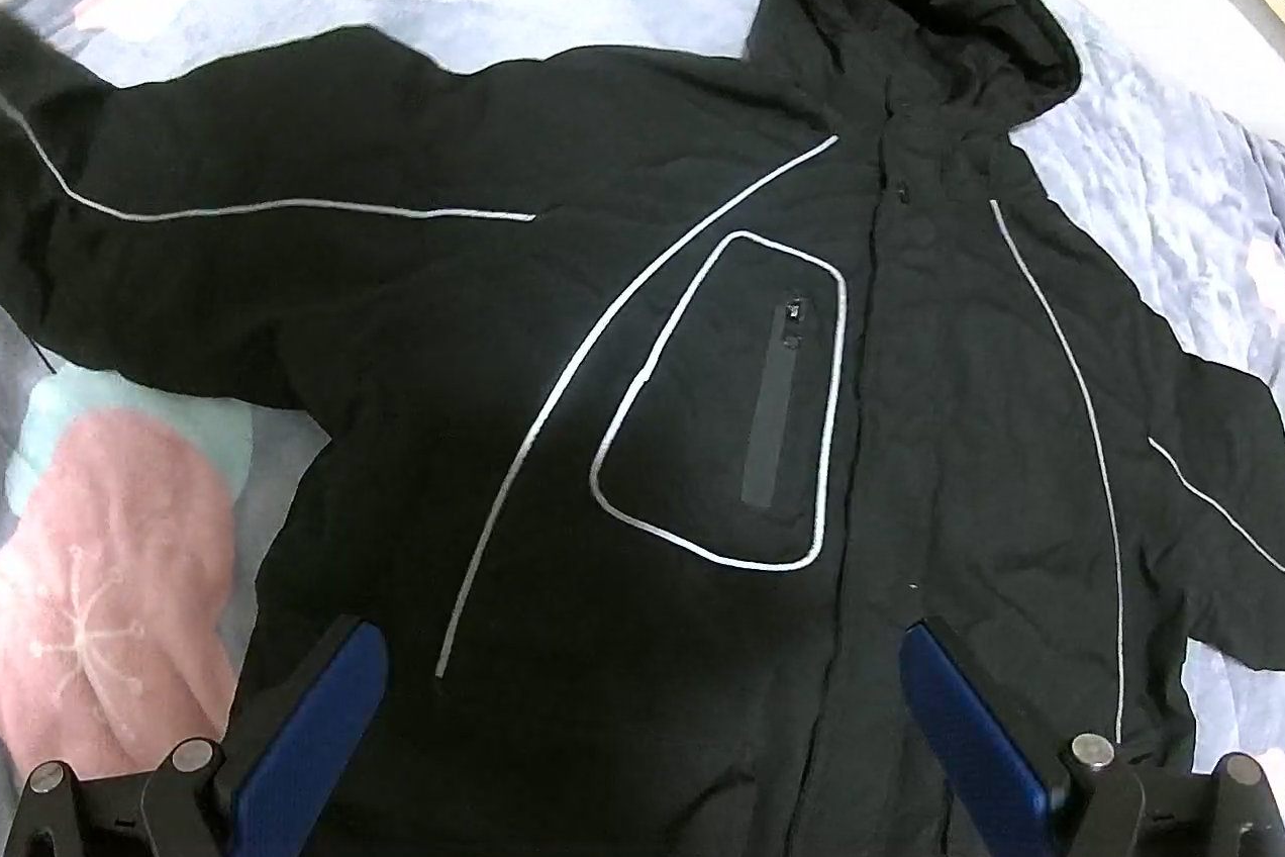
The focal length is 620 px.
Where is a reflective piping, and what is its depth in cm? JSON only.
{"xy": [734, 235], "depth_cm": 31.0}
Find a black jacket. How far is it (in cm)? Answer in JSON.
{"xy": [690, 373], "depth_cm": 28.6}
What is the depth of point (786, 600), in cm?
26.3
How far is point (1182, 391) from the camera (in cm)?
34.3
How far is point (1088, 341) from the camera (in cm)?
33.8
